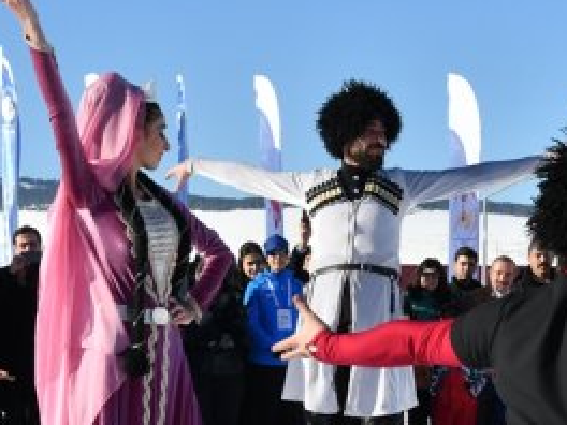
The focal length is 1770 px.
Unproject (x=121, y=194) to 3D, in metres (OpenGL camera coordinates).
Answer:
(-0.57, 0.06, -6.22)

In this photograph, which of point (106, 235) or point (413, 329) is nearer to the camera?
point (413, 329)

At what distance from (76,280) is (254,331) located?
7.70 meters

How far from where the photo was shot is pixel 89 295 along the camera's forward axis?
6144 mm

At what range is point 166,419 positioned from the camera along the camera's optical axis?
6.14 metres

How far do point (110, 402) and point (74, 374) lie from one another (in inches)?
6.8

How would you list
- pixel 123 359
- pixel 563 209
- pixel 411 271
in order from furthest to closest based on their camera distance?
pixel 411 271 → pixel 123 359 → pixel 563 209

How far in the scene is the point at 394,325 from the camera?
13.4 ft

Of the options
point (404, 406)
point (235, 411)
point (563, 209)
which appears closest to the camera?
point (563, 209)

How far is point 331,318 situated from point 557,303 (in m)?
3.78

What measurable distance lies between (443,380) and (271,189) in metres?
7.19

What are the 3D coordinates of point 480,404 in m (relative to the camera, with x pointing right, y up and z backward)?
(1.64, -1.60, -14.70)

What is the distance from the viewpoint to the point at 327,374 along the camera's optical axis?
24.3 ft

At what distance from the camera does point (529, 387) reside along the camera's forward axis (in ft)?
12.0

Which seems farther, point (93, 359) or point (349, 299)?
point (349, 299)

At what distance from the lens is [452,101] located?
86.7ft

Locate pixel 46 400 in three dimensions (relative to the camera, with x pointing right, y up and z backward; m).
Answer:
(-0.83, -0.66, -6.20)

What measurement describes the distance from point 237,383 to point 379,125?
20.6ft

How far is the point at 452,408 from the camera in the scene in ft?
47.7

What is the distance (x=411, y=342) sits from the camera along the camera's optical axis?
4.03 metres

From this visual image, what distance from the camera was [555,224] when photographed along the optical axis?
12.6ft

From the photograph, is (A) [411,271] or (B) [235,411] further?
(A) [411,271]

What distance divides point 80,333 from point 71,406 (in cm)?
26
